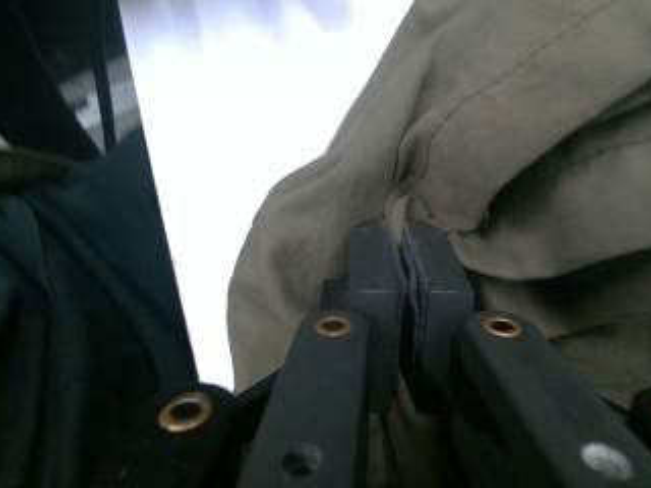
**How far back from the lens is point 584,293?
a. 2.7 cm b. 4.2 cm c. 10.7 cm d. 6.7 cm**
c. 10.7 cm

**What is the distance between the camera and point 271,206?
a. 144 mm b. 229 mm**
a. 144 mm

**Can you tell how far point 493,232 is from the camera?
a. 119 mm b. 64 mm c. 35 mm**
a. 119 mm

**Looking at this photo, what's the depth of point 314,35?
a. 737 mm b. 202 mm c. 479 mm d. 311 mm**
b. 202 mm

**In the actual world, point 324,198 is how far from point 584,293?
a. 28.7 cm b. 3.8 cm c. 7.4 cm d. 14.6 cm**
c. 7.4 cm

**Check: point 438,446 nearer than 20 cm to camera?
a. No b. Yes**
b. Yes

